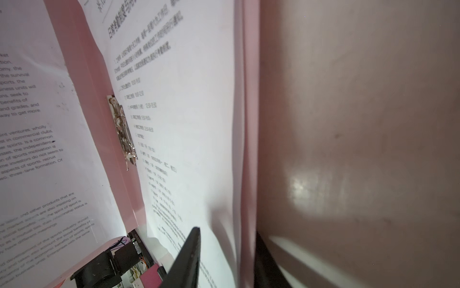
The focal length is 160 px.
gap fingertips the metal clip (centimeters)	21.2
